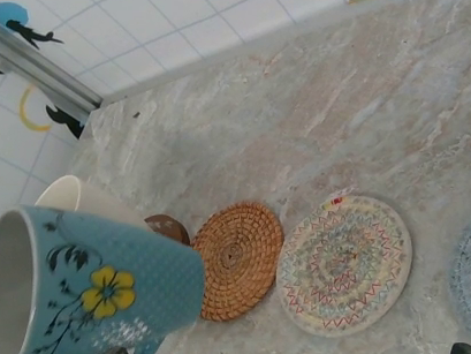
For a loop over y counting down from height-1 in top-left-origin pixel coordinates, which is reached first, the white cup at [76, 195] or the teal cup at [80, 285]?
=> the teal cup
Which side of the image has the white cup at [76, 195] in it, right or left?
=> left
Suppose a laser rangefinder on the camera measures both. Which reflection returns later, the teal cup at [80, 285] or the white cup at [76, 195]?
=> the white cup
Which of the teal cup at [80, 285] or the white cup at [76, 195] survives longer if the picture is cropped upward from its bottom?
=> the white cup
In the OpenGL convention, where the camera looks down the negative z axis, which object has the more negative z value, the white cup at [76, 195] or the teal cup at [80, 285]?
=> the white cup
